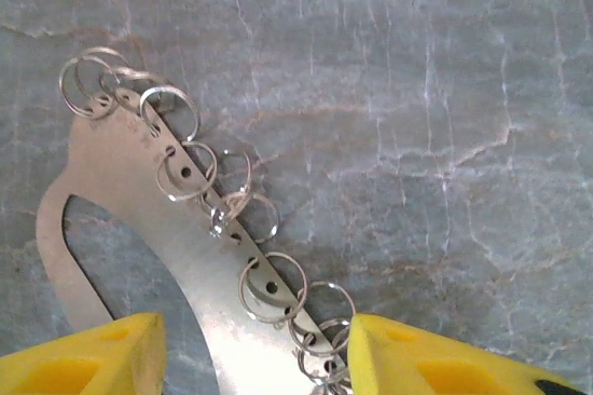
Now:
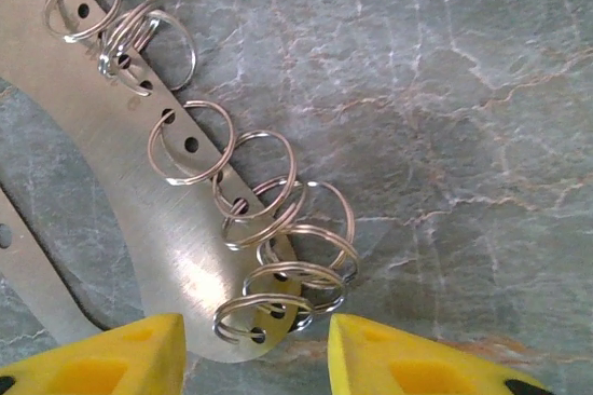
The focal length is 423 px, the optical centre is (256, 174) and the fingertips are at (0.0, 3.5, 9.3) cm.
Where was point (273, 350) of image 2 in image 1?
out of view
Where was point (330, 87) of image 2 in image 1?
[381, 255]
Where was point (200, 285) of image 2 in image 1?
out of view
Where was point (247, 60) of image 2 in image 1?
[317, 226]
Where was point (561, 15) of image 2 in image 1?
[548, 225]
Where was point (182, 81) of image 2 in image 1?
[264, 235]
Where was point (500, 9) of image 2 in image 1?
[506, 215]
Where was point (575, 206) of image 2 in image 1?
[561, 362]
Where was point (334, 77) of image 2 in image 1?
[384, 247]
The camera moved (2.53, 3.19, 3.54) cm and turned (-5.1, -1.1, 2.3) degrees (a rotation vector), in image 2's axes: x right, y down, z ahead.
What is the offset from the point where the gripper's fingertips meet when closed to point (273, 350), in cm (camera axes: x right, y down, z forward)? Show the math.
In image 1: out of view, so can't triangulate
Depth ≈ 10.5 cm
Right of the camera = (x − centre x) × depth / focal length = (273 − 256) × 10.5 / 423 = 0.4 cm
Down from the camera = (y − centre y) × depth / focal length = (350 − 174) × 10.5 / 423 = 4.4 cm
Offset = (right, down, depth) − fingertips = (0.4, 4.4, 10.5) − (0.0, 3.5, 9.3) = (0.4, 0.9, 1.2) cm
If I closed now, would that point be between the fingertips? maybe
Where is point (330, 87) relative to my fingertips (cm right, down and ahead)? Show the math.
In image 1: (381, 255)
Lens distortion: small
With the camera's turn undone = (381, 255) rotated by (5.1, 1.1, -2.3) degrees = (391, 212)
Shift in y = 212 − 87 = 125 px
Pixels from centre = 212 − 174 = 38 px
Depth = (focal length × move down − pixels from centre × move ahead) / shift = (423 × 3.19 − 38 × 3.54) / 125 = (1349.37 − 134.52) / 125 = 1214.85 / 125 = 9.7 cm
Right of the camera = (x − centre x) × depth / focal length = (330 − 256) × 9.7 / 423 = 1.7 cm
Down from the camera = (y − centre y) × depth / focal length = (87 − 174) × 9.7 / 423 = -2.0 cm
Offset = (right, down, depth) − fingertips = (1.7, -2.0, 9.7) − (0.0, 3.5, 9.3) = (1.7, -5.5, 0.4) cm
If I closed now, would that point be between the fingertips? no
